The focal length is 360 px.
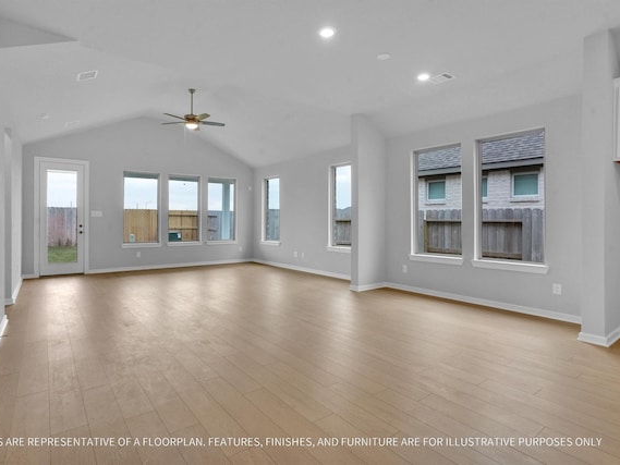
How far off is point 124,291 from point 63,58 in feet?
11.6

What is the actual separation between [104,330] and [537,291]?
5.04 meters

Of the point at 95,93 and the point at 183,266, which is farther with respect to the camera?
the point at 183,266

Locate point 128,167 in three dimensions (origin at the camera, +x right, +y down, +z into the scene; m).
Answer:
(-4.22, -1.52, 8.10)

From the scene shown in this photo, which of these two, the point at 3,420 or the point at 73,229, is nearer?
the point at 3,420

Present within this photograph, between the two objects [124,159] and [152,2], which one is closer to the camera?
[152,2]

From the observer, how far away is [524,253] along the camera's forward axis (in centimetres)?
476

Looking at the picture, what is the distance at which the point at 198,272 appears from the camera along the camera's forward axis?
791 centimetres

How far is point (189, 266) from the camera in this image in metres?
8.93

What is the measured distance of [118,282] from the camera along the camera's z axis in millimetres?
6538

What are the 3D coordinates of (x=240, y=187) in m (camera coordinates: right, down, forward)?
(-1.95, -1.24, 9.82)

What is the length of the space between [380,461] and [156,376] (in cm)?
171

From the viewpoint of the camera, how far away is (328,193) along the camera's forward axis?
7573 millimetres

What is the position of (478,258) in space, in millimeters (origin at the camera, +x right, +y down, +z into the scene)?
(2379, 368, 5121)

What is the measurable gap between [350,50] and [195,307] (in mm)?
3620

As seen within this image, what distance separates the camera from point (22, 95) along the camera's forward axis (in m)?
4.14

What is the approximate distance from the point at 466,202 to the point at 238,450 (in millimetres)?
4555

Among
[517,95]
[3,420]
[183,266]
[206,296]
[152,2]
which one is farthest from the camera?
[183,266]

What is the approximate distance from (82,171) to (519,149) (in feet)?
26.8

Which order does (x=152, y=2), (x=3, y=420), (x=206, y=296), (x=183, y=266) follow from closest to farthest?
(x=3, y=420)
(x=152, y=2)
(x=206, y=296)
(x=183, y=266)

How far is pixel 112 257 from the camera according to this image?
7929 millimetres

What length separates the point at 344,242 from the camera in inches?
296

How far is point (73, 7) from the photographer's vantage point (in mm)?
2838
